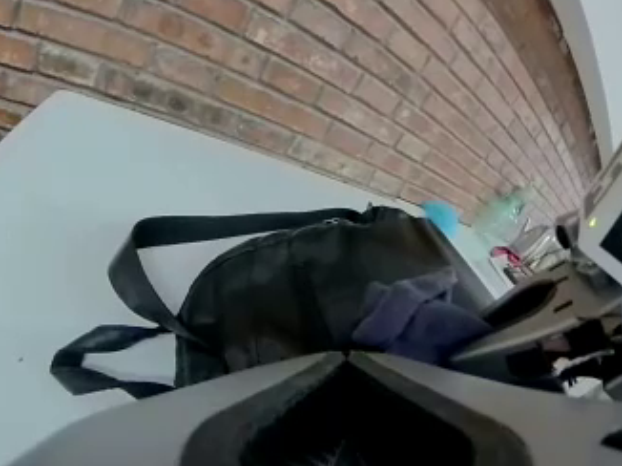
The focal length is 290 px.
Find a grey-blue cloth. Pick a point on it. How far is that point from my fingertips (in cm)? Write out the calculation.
Where the fingertips would meet: at (361, 351), depth ~ 11.0 cm
Grey-blue cloth: at (411, 319), depth ~ 19.8 cm
Forward = object depth - fingertip depth = 19.8 - 11.0 = 8.8 cm
Right of the fingertips ~ 4.2 cm
Down from the fingertips ~ 2.0 cm
Straight-line distance = sqrt(forward**2 + right**2 + down**2) = sqrt(8.8**2 + 4.2**2 + 2.0**2) = 10.0 cm
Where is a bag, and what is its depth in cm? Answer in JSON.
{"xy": [285, 296], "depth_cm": 24.1}
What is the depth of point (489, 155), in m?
0.879
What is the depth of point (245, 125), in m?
0.521
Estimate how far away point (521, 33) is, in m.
0.612
